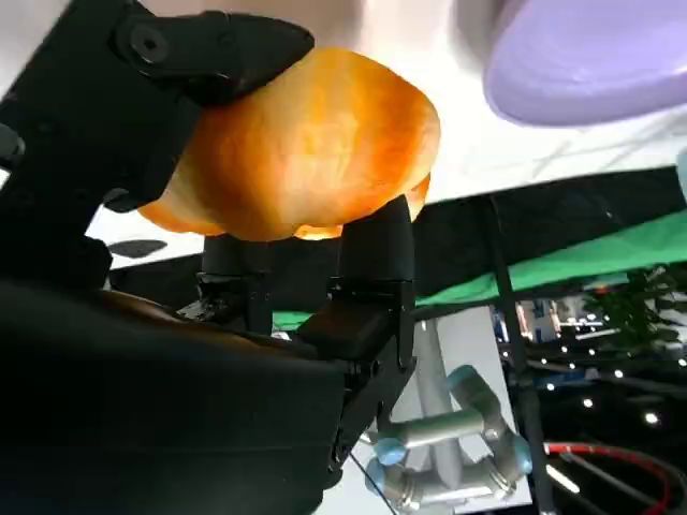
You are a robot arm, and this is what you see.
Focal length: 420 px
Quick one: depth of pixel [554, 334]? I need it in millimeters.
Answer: 4485
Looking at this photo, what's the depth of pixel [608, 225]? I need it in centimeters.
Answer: 75.6
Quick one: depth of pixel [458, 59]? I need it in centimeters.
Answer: 19.6
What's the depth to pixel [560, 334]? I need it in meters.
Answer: 4.468
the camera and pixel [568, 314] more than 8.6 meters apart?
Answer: no
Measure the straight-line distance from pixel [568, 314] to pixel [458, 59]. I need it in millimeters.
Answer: 4903
